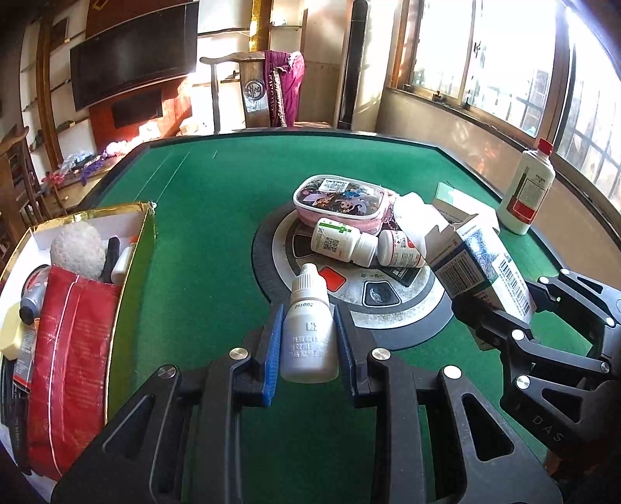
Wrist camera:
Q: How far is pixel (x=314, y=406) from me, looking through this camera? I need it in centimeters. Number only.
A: 13.6
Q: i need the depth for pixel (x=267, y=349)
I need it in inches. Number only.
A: 3.2
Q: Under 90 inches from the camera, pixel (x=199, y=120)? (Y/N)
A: Y
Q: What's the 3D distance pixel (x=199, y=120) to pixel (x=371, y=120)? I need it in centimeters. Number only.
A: 143.8
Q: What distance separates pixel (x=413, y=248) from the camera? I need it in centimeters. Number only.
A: 21.2
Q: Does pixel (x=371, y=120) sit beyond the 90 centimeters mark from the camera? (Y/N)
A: Y
